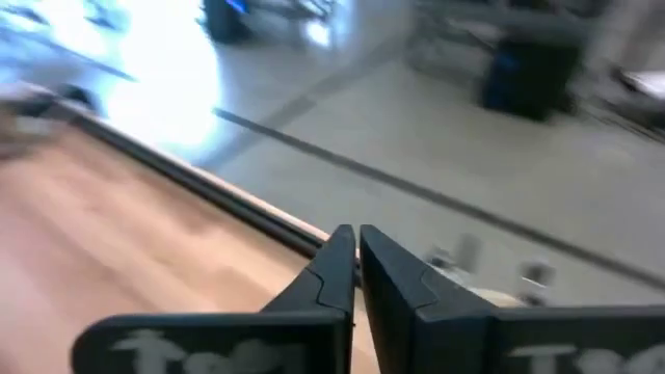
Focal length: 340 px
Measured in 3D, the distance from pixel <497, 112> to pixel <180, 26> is 3.41 m.
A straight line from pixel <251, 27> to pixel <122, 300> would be 3.63 m long.
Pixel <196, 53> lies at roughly 3.15 m from the camera.
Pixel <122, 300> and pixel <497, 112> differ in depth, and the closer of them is pixel <122, 300>.
